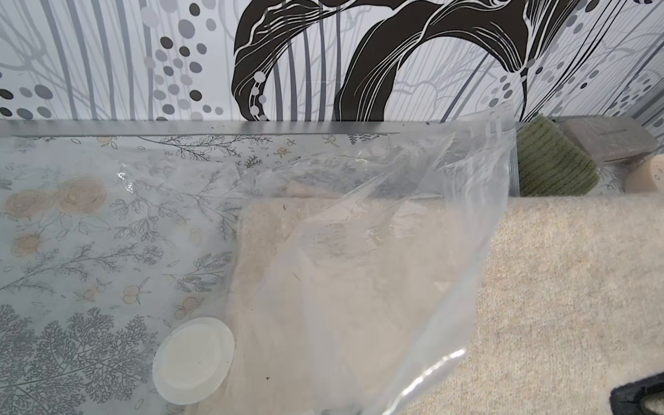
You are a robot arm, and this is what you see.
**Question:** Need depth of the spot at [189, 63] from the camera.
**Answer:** 0.353 metres

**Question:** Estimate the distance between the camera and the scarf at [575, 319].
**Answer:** 0.204 metres

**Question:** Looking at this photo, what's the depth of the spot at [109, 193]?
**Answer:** 0.314 metres

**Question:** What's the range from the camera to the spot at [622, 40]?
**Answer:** 0.461 metres

